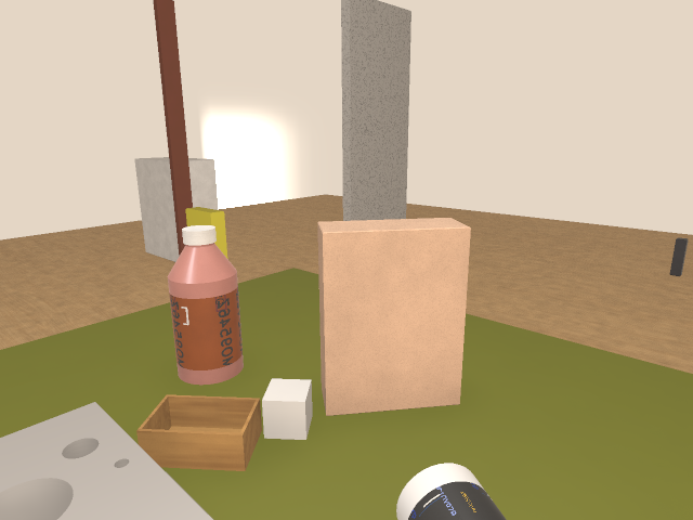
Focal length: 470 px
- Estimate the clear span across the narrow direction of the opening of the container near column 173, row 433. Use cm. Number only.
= 4.3
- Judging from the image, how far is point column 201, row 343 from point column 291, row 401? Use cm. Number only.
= 12.5
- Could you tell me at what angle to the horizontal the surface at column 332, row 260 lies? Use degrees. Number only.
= 90
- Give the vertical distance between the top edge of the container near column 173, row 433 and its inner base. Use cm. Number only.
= 2.7
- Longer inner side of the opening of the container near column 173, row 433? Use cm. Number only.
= 7.1
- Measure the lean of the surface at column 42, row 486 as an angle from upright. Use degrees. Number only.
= 0
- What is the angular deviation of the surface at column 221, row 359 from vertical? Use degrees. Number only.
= 0
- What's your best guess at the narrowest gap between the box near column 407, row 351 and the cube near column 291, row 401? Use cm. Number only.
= 1.1
